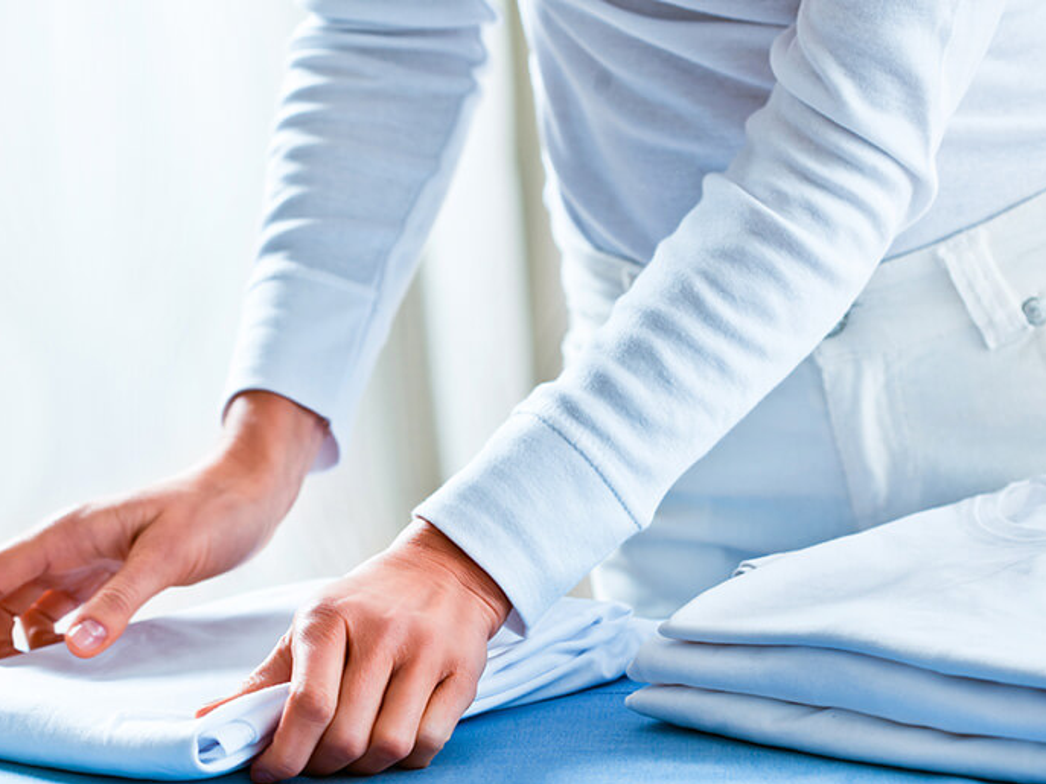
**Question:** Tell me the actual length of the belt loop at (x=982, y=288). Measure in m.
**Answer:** It comes to about 0.051 metres.

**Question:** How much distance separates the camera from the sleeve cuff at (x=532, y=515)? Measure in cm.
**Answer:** 70.0 centimetres, roughly.

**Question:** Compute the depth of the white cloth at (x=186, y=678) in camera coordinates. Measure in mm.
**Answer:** 750 millimetres.

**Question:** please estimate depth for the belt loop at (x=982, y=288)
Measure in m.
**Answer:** Around 0.794 metres.

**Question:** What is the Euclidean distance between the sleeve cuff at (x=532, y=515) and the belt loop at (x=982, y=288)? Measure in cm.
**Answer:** They're about 23.4 centimetres apart.

